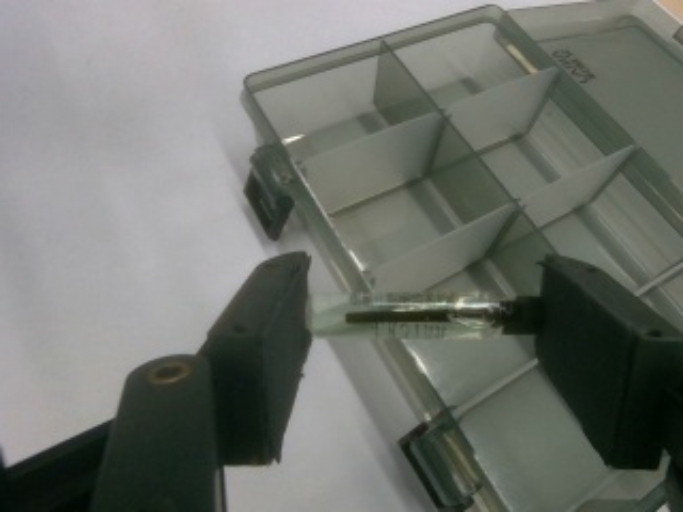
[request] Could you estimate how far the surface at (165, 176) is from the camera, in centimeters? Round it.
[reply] 21 cm.
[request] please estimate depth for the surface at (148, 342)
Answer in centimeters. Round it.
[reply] 18 cm.
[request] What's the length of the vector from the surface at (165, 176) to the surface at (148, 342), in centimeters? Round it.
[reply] 8 cm.
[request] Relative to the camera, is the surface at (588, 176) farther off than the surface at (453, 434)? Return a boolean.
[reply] True
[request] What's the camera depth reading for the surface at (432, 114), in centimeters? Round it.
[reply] 18 cm.
